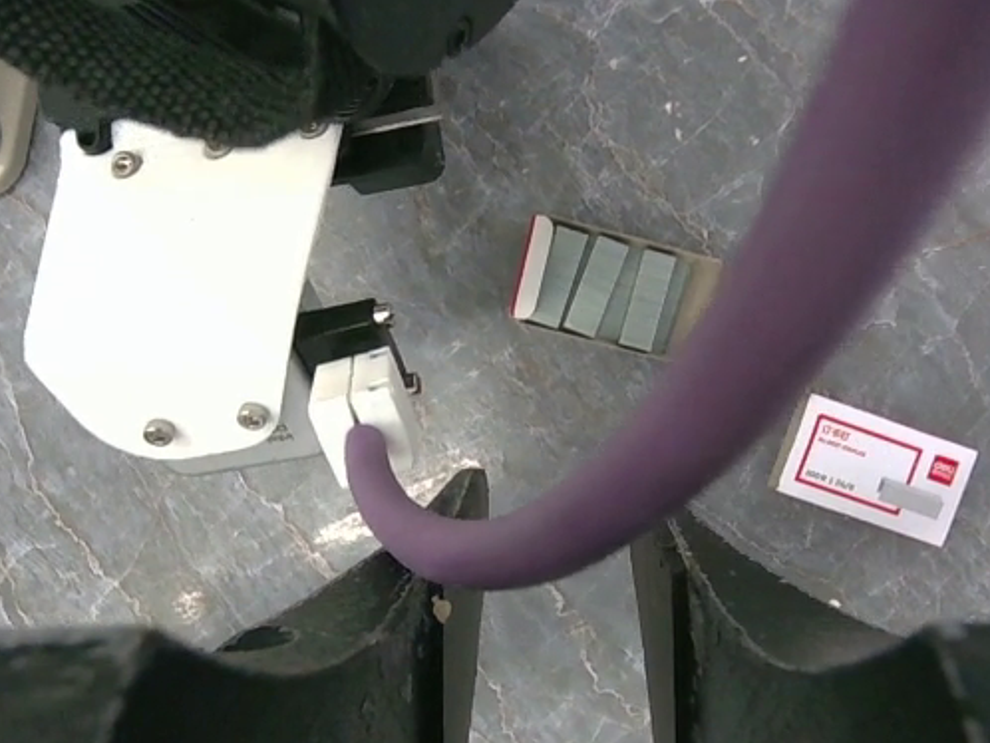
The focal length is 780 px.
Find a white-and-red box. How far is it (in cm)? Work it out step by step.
Pixel: (879, 469)
Endpoints: (787, 440), (958, 500)
Size in the image = √((958 - 787)² + (500 - 440)²) = 181 px
True size ≈ 7.0 cm
Distance from the camera = focal length × true size / size in the image = 780 × 7.0 / 181 = 30.2 cm
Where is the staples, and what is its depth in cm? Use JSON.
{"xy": [613, 289], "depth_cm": 28.6}
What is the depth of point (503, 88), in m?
0.29
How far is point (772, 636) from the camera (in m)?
0.07
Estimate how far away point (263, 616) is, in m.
0.30
